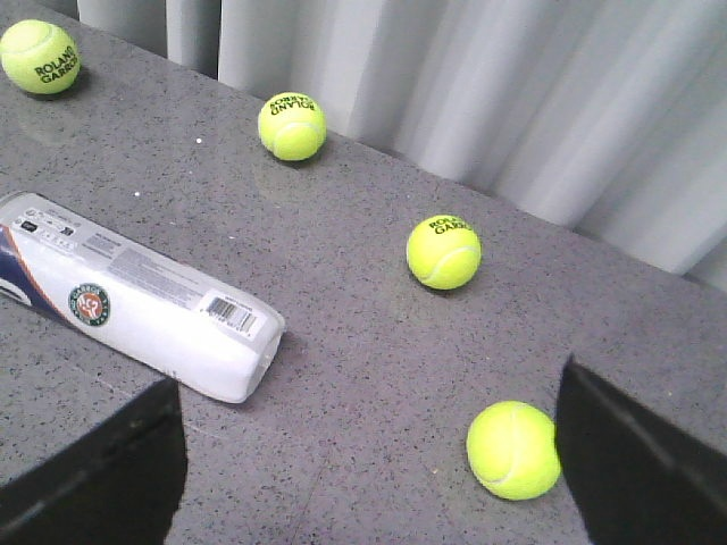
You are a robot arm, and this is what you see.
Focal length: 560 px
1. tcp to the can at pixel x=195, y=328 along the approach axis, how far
23.2 cm
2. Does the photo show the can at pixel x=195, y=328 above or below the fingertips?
above
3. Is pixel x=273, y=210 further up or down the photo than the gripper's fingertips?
up
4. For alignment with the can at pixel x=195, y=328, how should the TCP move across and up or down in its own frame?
left 11.3 cm; down 10.2 cm
